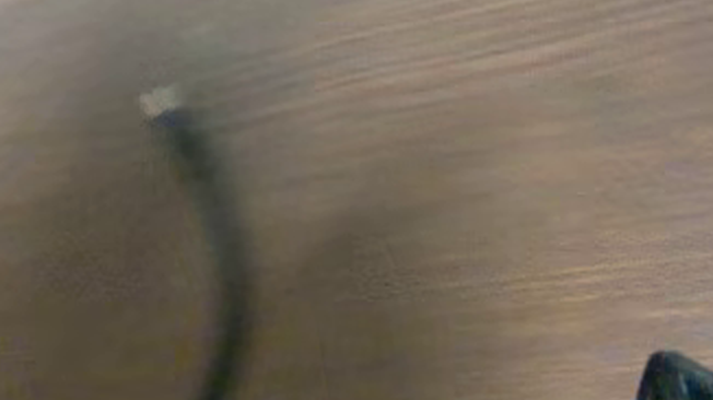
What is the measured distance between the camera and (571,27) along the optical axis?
0.754ft

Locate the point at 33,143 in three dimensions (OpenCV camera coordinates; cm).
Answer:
(-13.4, -2.3, 28.5)

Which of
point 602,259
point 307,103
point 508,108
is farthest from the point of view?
point 307,103

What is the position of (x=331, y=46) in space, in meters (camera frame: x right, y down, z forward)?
(-0.009, -0.056, 0.256)

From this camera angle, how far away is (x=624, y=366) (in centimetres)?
19.1

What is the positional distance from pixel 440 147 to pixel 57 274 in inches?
5.74

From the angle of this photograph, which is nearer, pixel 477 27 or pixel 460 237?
pixel 460 237

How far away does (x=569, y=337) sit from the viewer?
197 millimetres

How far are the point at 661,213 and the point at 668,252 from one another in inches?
0.44

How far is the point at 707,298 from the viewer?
0.191m

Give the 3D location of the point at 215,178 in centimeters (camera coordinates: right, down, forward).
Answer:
(-5.0, -0.8, 25.1)

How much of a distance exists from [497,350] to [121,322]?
0.125 metres

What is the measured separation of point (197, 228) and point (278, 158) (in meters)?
0.037

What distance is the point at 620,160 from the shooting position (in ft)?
0.689

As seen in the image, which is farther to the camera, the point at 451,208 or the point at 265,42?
the point at 265,42

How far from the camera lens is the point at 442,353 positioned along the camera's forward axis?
0.676 ft

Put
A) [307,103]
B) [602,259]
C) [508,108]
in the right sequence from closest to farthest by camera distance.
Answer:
[602,259]
[508,108]
[307,103]

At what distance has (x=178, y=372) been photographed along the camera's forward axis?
0.228 m

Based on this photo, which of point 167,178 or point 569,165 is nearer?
point 569,165

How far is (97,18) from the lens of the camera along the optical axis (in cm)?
30.1

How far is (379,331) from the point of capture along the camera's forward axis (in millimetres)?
213

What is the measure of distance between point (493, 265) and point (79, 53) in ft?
0.651

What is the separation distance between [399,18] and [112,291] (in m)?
0.140
